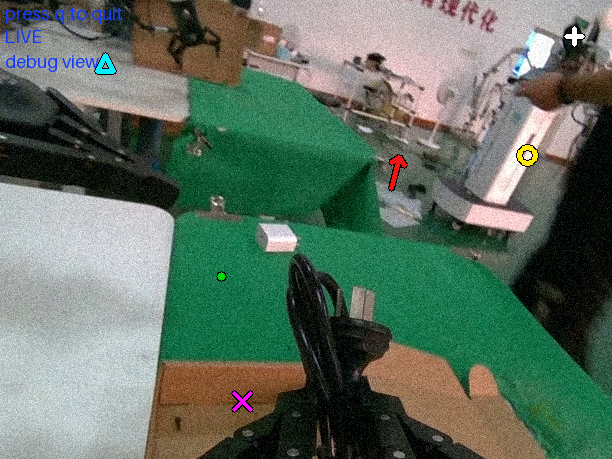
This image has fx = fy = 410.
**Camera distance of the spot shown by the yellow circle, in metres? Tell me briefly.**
2.89 meters, roughly.

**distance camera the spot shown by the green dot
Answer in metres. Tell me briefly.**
Close to 0.55 meters.

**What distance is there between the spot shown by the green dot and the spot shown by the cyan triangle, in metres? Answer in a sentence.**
They're about 1.18 meters apart.

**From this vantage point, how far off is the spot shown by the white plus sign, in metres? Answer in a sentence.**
It's about 2.71 meters away.

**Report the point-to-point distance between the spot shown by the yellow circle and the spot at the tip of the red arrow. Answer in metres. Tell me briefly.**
Around 1.91 meters.

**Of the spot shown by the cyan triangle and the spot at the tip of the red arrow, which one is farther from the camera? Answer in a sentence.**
It would be the spot at the tip of the red arrow.

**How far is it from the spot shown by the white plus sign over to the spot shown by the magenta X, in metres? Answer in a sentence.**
I'd say 3.34 meters.

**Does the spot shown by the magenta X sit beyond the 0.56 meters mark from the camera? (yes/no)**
No

